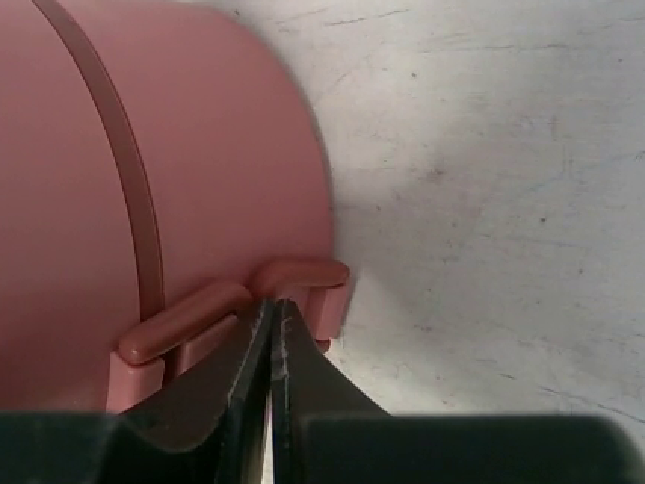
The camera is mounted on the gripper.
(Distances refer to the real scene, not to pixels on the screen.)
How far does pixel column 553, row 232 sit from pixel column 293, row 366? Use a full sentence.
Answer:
The distance separating pixel column 293, row 366 and pixel column 553, row 232 is roughly 0.07 metres.
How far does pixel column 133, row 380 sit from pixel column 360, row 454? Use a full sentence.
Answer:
The distance separating pixel column 360, row 454 and pixel column 133, row 380 is roughly 0.10 metres.
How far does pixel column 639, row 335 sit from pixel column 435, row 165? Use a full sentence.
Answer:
The distance separating pixel column 435, row 165 and pixel column 639, row 335 is roughly 0.06 metres.
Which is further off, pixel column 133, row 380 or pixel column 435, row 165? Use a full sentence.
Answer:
In terms of distance to the camera, between pixel column 133, row 380 and pixel column 435, row 165 the larger belongs to pixel column 435, row 165.
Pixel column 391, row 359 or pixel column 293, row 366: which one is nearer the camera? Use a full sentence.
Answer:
Between pixel column 391, row 359 and pixel column 293, row 366, the one closer to the camera is pixel column 293, row 366.
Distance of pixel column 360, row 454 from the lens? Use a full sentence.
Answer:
Along the camera's viewing axis, pixel column 360, row 454 is 0.03 metres out.
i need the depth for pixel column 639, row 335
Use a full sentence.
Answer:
From the viewpoint of this photo, pixel column 639, row 335 is 0.13 metres away.
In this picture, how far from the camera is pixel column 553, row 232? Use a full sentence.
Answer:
The z-distance from the camera to pixel column 553, row 232 is 0.14 metres.
